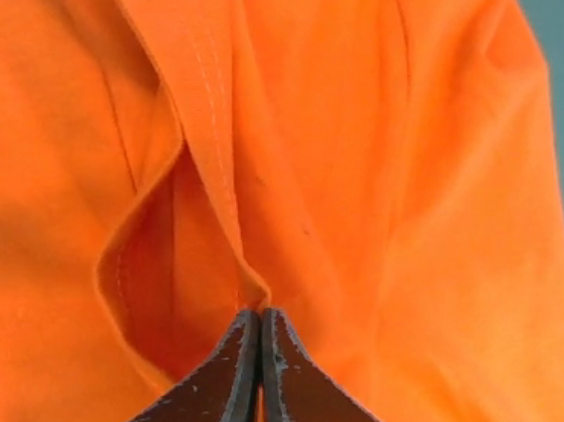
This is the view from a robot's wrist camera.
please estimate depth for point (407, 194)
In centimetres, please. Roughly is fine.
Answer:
19
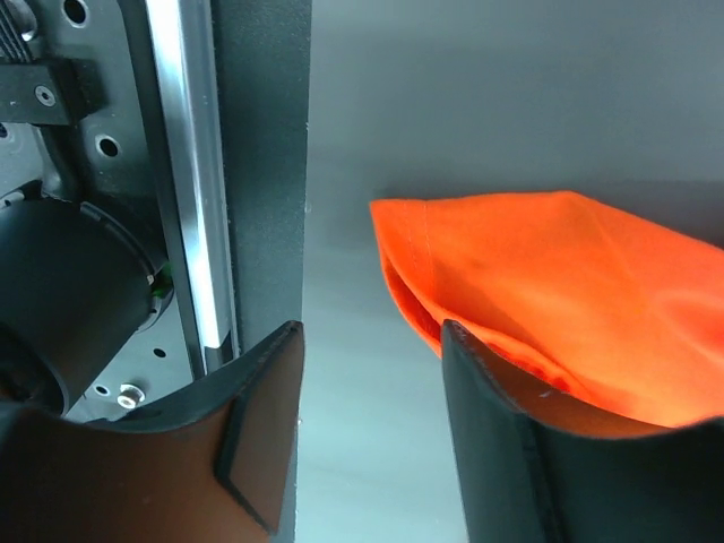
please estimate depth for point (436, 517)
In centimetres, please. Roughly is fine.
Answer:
27
